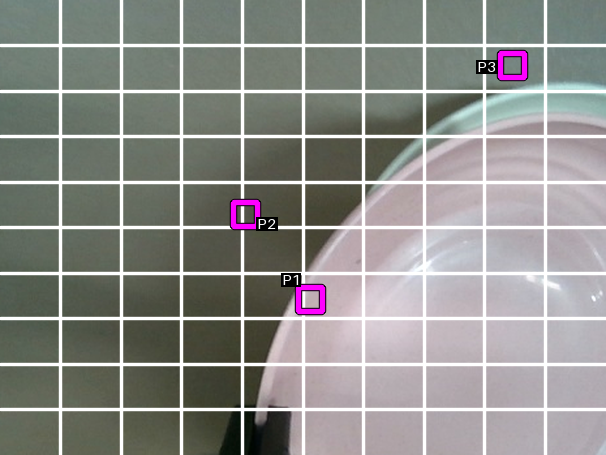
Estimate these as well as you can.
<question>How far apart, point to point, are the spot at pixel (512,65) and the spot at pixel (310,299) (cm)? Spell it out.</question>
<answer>Fifteen centimetres</answer>
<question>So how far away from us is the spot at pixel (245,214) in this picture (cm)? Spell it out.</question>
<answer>Twenty-four centimetres</answer>
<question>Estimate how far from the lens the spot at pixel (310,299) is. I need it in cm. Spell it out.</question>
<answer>Seventeen centimetres</answer>
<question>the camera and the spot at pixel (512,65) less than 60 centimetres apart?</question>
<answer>Yep</answer>
